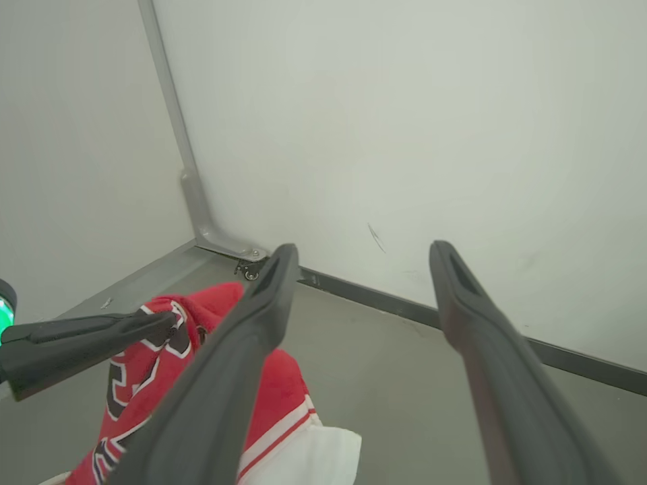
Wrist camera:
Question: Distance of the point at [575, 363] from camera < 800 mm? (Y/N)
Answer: Y

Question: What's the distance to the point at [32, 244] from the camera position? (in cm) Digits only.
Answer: 60

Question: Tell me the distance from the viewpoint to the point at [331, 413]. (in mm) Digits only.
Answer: 524

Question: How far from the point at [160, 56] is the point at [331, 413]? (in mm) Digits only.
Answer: 789

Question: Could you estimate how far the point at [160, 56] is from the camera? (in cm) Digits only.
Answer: 75

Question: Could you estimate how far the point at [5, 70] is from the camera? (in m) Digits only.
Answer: 0.54

